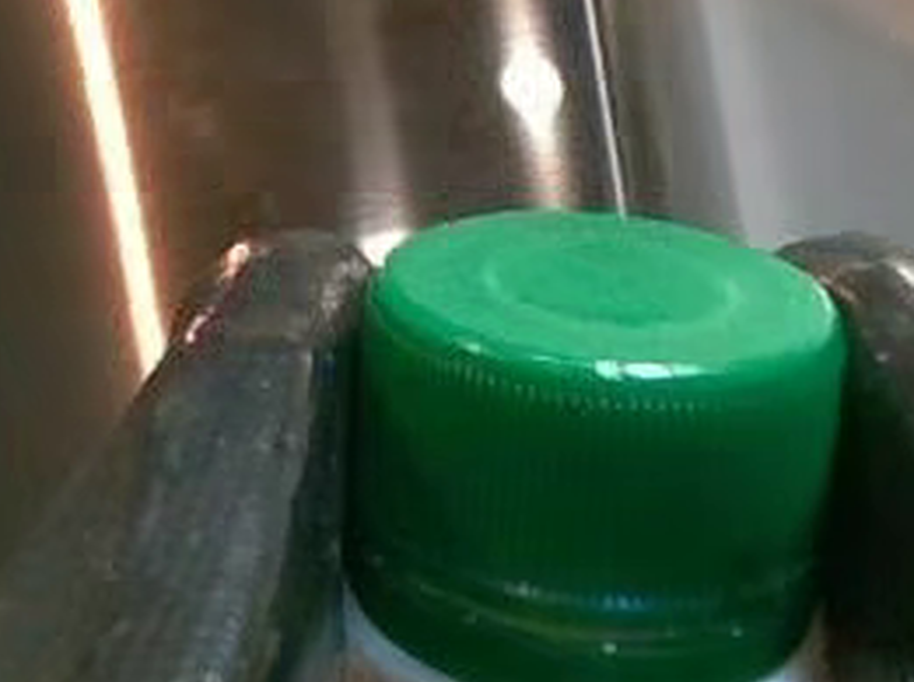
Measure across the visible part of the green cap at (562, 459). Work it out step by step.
Physical size ≈ 2.6 cm
Edge pixels: (355, 435), (824, 491)
Size in pixels = √((824 - 355)² + (491 - 435)²) = 472 px
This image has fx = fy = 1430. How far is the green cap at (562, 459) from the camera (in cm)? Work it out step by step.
Distance = focal length × physical size / size in pixels = 1430 × 2.6 / 472 = 7.9 cm
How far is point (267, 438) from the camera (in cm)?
7.2
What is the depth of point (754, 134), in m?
0.842
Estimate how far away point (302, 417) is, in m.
0.075
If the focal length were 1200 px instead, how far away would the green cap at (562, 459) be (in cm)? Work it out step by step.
Distance = focal length × physical size / size in pixels = 1200 × 2.6 / 472 = 6.6 cm
